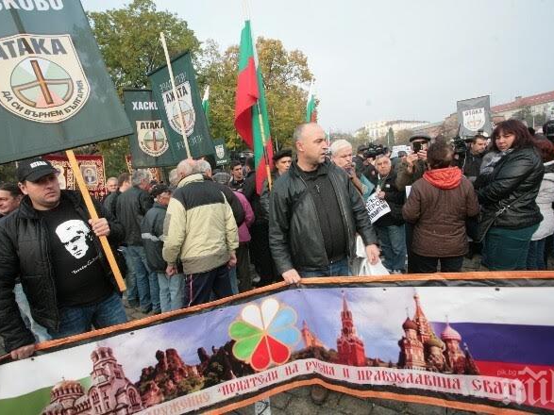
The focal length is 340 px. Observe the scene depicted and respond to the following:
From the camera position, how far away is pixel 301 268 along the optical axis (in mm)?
2905

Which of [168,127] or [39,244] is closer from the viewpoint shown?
[39,244]

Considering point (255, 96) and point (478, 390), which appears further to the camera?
point (255, 96)

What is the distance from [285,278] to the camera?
8.45ft

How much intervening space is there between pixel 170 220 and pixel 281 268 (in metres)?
1.27

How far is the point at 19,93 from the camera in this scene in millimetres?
2141

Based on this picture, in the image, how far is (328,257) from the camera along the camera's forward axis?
9.49ft

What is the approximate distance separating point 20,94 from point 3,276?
1.21 meters

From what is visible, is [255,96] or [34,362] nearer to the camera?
[34,362]

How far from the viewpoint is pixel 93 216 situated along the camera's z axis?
7.97 feet

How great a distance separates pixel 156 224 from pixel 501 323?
3.65 m

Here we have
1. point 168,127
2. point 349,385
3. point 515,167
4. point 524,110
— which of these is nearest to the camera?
point 349,385

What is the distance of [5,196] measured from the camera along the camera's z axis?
12.3ft

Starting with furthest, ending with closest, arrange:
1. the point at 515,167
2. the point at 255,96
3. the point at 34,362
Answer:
the point at 255,96
the point at 515,167
the point at 34,362

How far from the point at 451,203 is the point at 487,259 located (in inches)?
39.0

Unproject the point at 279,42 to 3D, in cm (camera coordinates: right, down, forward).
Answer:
(28, -1732, 3570)

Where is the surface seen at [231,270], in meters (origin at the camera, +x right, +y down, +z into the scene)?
(-0.62, 0.85, 4.59)

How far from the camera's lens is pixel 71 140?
2.27 meters

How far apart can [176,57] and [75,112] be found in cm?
318

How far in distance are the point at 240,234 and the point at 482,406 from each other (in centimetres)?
331

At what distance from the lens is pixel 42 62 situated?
2216 mm

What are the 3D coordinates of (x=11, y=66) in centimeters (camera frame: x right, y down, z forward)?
(-167, -89, 211)

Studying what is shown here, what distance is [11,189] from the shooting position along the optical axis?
379cm
